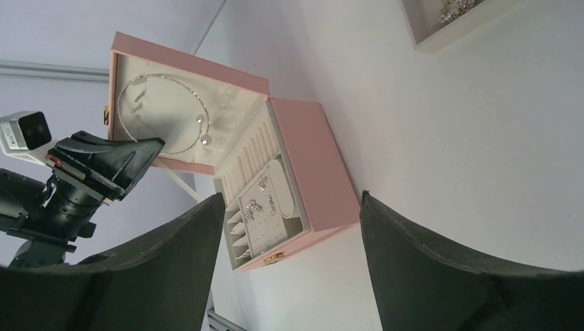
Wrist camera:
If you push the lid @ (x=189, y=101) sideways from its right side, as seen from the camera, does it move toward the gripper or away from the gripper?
away from the gripper
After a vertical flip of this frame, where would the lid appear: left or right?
left
